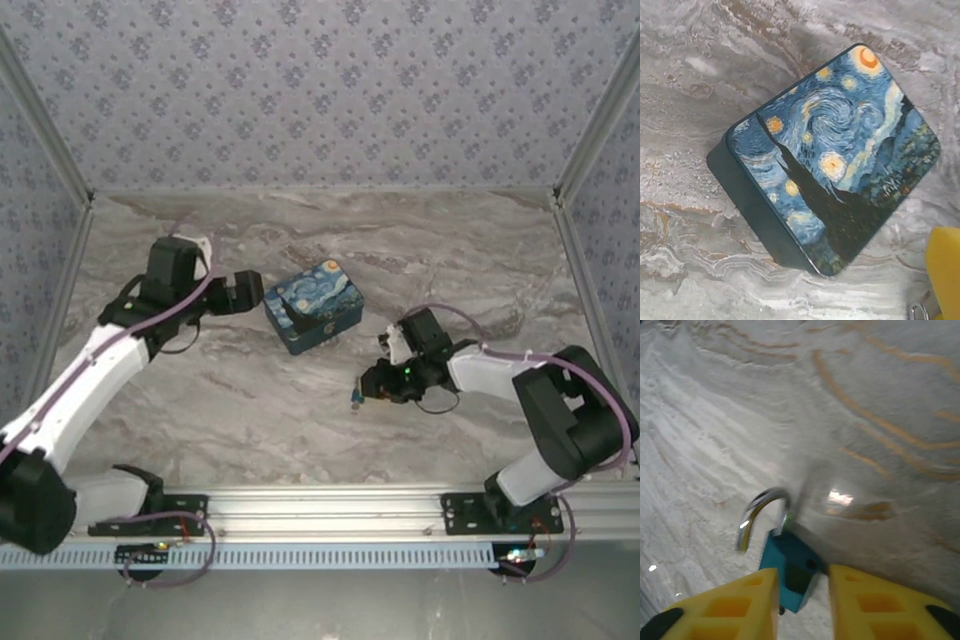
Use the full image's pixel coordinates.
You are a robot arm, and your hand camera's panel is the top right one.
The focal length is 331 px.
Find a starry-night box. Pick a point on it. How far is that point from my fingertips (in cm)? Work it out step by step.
Where the fingertips would meet: pixel (761, 246), depth ≈ 9.3 cm
Starry-night box: pixel (832, 163), depth ≈ 25.3 cm
Forward = object depth - fingertip depth = 25.3 - 9.3 = 16.0 cm
Right of the fingertips ≈ 5.7 cm
Down from the fingertips ≈ -0.4 cm
Total distance = √(forward² + right² + down²) = √(16.0² + 5.7² + (-0.4)²) = 17.0 cm
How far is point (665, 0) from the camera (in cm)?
33.2
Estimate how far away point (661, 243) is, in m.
0.26
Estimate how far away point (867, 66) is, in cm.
29.8
